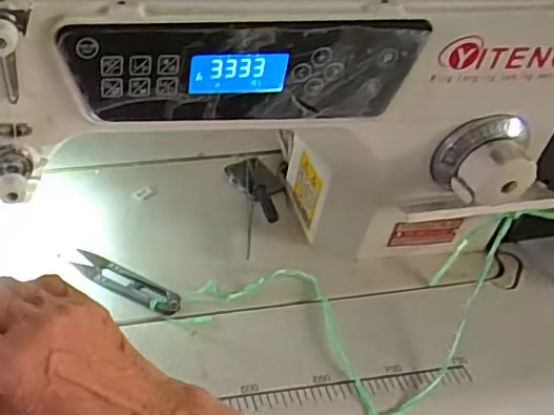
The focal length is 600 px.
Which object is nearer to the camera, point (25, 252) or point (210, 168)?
point (25, 252)

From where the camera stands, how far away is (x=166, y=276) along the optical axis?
45.3cm

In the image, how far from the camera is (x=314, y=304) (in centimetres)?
45.2

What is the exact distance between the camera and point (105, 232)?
47.4 cm

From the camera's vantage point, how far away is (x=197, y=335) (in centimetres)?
41.7

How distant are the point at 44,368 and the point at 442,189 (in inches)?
11.46

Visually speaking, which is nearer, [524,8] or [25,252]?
[524,8]

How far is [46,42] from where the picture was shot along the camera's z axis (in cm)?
30.2

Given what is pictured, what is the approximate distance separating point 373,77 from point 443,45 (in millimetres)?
43

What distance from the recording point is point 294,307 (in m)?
0.448

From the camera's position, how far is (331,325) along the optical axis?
17.36 inches

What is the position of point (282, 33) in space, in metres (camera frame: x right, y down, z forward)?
(0.001, -0.096, 0.338)

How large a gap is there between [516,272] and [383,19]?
245 mm

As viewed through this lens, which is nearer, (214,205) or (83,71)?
(83,71)

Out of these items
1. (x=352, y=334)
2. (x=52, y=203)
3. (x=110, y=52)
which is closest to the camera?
(x=110, y=52)

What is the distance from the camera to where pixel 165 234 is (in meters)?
0.484

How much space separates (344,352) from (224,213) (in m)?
0.150

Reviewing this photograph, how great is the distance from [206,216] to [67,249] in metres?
0.118

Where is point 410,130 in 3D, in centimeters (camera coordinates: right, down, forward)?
(8.1, -4.9, 41.0)

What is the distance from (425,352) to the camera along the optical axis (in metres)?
0.435

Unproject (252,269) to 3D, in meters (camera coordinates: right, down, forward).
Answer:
(-0.021, 0.047, 0.464)

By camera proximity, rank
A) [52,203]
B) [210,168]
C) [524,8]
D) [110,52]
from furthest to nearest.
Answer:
[210,168]
[52,203]
[524,8]
[110,52]

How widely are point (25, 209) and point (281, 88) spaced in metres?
0.247
